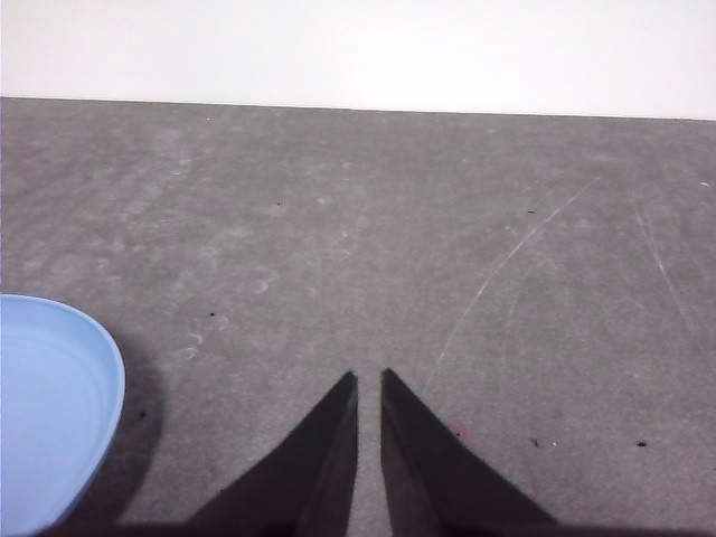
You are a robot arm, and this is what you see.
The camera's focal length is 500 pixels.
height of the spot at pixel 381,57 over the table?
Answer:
7.0 centimeters
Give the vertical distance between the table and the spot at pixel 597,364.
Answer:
0.0 centimeters
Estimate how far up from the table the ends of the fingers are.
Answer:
11.6 centimeters
